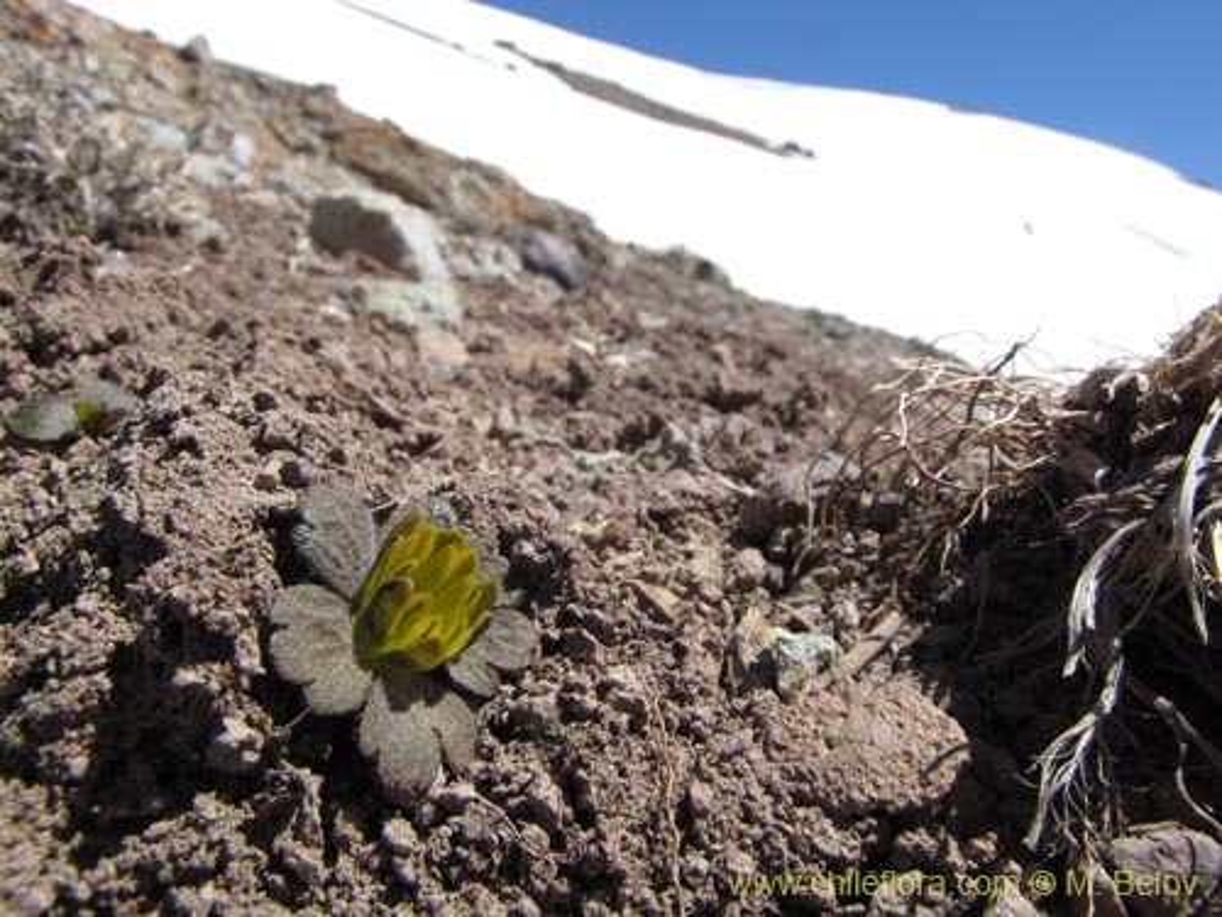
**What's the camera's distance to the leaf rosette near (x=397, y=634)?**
24.2 centimeters from the camera.

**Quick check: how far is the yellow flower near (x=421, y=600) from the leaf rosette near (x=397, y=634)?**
Looks like 0.8 centimeters.

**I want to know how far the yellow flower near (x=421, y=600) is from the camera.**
Somewhere near 23.9 centimeters.

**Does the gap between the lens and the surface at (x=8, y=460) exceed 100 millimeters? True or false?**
True.

